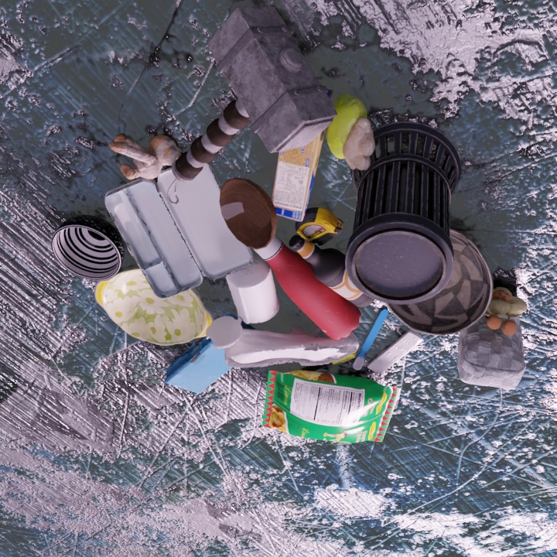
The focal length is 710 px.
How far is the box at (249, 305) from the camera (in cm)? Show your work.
Endpoints: (207, 334), (276, 287)
Real size ~ 14.3 cm
Size in pixels = sqrt((276 - 207)**2 + (334 - 287)**2) = 83 px
Distance from the camera = focal length * real size / size in pixels = 710 * 14.3 / 83 = 122.3 cm
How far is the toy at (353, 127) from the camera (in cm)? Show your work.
Endpoints: (351, 95), (351, 169)
Real size ~ 10.2 cm
Size in pixels = 169 - 95 = 74 px
Distance from the camera = focal length * real size / size in pixels = 710 * 10.2 / 74 = 97.9 cm
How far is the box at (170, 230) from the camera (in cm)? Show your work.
Endpoints: (142, 180), (196, 287)
Real size ~ 19.5 cm
Size in pixels = sqrt((196 - 142)**2 + (287 - 180)**2) = 120 px
Distance from the camera = focal length * real size / size in pixels = 710 * 19.5 / 120 = 115.4 cm
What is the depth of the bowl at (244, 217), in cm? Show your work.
Endpoints: (248, 179), (248, 247)
Real size ~ 10.5 cm
Size in pixels = 247 - 179 = 68 px
Distance from the camera = focal length * real size / size in pixels = 710 * 10.5 / 68 = 109.6 cm
